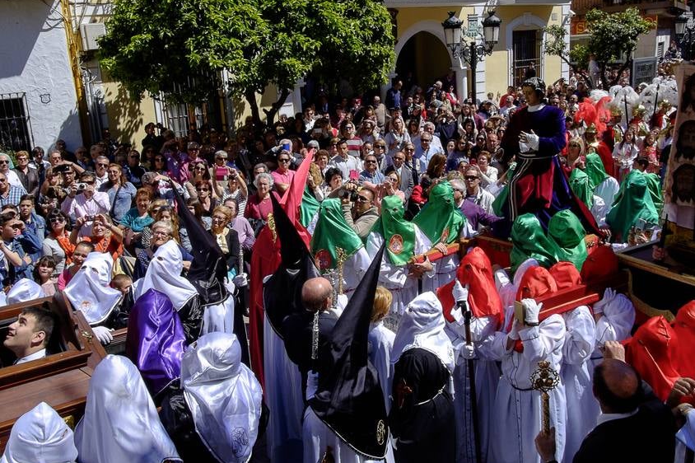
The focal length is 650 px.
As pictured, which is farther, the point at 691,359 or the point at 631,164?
the point at 631,164

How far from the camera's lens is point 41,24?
1234 cm

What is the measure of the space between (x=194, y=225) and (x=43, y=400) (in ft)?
7.34

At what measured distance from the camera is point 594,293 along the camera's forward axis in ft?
15.6

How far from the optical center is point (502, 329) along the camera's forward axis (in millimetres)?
4671

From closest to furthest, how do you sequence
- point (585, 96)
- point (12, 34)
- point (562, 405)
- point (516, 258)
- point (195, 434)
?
point (195, 434) < point (562, 405) < point (516, 258) < point (12, 34) < point (585, 96)

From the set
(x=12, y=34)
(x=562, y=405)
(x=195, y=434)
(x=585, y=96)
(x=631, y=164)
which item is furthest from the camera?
(x=585, y=96)

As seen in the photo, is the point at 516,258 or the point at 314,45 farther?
the point at 314,45

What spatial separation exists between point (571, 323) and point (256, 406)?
7.60 feet

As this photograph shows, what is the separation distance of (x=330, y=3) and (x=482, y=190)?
5705 mm

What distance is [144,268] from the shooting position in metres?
6.44

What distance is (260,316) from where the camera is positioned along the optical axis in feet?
18.9

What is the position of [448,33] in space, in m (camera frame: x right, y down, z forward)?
(2.10, -4.15, 13.45)

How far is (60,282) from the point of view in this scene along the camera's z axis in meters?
5.88

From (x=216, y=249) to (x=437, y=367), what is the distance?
2.23 m

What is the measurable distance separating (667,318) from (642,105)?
11097 millimetres

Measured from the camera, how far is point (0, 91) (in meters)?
12.1

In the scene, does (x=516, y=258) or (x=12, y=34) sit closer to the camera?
(x=516, y=258)

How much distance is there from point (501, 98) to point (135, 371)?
15585 millimetres

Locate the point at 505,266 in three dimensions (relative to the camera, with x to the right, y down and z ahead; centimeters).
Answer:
(149, 32, 622)

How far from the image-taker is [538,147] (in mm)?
6190

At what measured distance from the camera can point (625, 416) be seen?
9.65 ft

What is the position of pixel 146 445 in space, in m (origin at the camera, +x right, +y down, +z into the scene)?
(-0.91, 0.96, 2.97)
